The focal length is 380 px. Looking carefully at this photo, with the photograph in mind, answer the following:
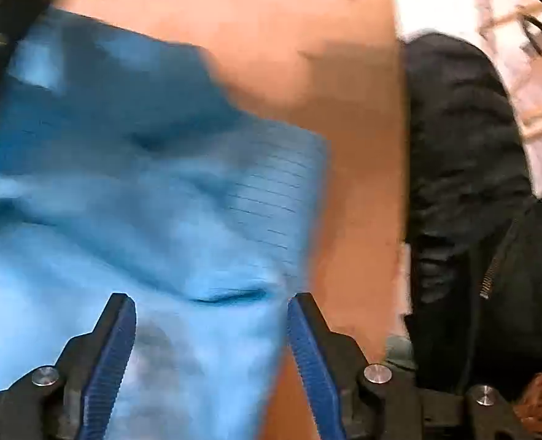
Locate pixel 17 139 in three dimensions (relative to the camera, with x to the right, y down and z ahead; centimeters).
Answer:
(-10.0, -3.2, 12.3)

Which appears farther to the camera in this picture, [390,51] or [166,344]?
[390,51]

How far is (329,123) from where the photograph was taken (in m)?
0.235

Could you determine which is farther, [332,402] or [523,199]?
[523,199]

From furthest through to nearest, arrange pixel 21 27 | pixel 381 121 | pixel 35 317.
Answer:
pixel 381 121
pixel 35 317
pixel 21 27

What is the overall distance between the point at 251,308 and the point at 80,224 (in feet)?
0.245

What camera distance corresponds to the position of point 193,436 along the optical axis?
0.128 metres

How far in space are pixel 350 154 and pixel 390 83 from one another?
0.082m

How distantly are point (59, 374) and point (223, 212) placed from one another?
100 millimetres

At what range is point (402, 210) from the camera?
23.1 centimetres

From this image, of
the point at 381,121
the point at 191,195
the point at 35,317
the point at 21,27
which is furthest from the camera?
the point at 381,121

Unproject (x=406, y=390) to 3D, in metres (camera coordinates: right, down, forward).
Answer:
(0.033, 0.039, 0.078)

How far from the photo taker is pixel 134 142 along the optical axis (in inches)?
6.06

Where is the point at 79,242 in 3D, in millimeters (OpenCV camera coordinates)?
(-75, 9, 135)

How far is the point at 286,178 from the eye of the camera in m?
0.174

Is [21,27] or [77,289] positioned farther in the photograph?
[77,289]

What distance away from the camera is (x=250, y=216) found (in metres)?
0.162

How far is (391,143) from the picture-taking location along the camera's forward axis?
0.803 feet

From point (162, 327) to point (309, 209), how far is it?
0.276 ft

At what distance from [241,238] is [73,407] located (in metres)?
0.100

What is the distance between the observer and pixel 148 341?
0.447 ft

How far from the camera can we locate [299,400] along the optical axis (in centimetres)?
17.2

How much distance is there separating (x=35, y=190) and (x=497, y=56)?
65.15 inches
